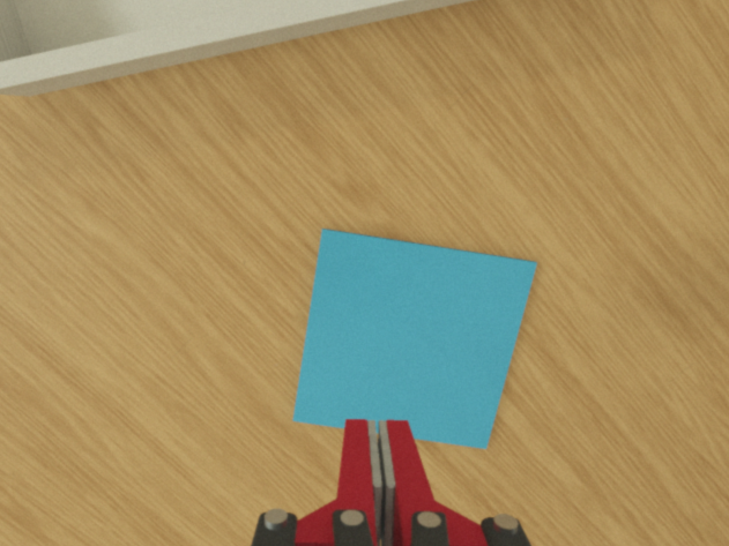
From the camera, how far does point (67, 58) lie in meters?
0.175

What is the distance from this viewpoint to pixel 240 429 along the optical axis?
253 millimetres

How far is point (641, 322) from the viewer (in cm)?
24.6

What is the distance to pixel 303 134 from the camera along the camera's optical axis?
217mm

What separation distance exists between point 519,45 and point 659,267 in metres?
0.111

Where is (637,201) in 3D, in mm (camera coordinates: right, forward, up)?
(111, 231, 29)

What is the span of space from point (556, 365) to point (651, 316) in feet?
0.148

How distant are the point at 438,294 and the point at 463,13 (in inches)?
4.37

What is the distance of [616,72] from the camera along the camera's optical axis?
0.709ft

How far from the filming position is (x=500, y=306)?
23.9cm

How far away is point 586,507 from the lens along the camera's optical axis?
27.2cm

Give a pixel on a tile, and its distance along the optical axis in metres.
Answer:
[410, 336], 0.241 metres

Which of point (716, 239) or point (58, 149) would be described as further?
point (716, 239)

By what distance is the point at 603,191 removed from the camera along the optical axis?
22.9 centimetres

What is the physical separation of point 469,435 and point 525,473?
0.119 feet

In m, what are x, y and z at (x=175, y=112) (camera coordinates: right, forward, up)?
(-0.075, 0.212, 0.064)
